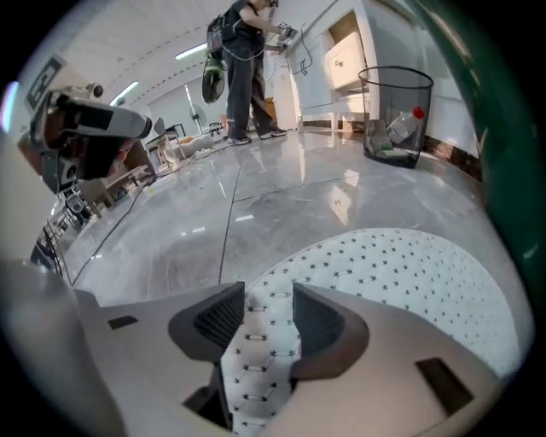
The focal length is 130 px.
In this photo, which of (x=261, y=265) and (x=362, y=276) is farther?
(x=261, y=265)

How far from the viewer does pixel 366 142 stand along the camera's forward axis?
32.5 centimetres

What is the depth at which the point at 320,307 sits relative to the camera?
0.070 meters

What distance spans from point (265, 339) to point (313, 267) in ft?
0.245

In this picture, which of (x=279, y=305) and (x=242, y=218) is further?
(x=242, y=218)

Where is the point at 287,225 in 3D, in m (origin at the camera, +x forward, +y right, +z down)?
(0.171, 0.023, 0.006)

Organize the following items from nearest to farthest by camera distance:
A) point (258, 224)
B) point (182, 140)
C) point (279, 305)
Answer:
1. point (279, 305)
2. point (258, 224)
3. point (182, 140)

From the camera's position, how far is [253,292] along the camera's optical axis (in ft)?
0.361

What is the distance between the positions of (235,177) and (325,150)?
350 millimetres

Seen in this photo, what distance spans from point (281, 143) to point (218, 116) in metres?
4.333

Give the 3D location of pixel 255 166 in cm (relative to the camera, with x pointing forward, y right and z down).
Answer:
(40.5, -5.1, -17.8)

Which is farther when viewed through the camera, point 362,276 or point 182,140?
point 182,140

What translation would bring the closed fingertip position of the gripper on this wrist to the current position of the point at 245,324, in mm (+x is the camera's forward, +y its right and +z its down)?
(-18, -14, 32)

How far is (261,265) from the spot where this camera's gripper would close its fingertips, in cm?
2.7

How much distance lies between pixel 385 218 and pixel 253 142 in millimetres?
1110

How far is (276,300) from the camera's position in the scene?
0.332 feet

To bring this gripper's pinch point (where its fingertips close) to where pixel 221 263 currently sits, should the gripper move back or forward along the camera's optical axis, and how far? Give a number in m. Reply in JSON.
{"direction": "forward", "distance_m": 0.038}

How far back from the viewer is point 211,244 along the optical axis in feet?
0.562

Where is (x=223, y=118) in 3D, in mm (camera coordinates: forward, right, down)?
(3282, -1466, -3217)

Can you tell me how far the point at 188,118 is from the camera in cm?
311.8

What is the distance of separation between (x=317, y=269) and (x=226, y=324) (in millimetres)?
91

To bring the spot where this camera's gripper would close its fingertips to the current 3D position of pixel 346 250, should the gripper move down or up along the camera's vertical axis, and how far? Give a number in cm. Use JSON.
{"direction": "up", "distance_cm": 2.2}

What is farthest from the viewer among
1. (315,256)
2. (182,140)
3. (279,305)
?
(182,140)

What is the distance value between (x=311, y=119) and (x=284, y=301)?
2.212 meters

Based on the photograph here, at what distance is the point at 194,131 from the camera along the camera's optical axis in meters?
3.442

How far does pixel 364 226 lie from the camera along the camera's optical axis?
14.3 cm

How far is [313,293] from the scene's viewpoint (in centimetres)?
8.5
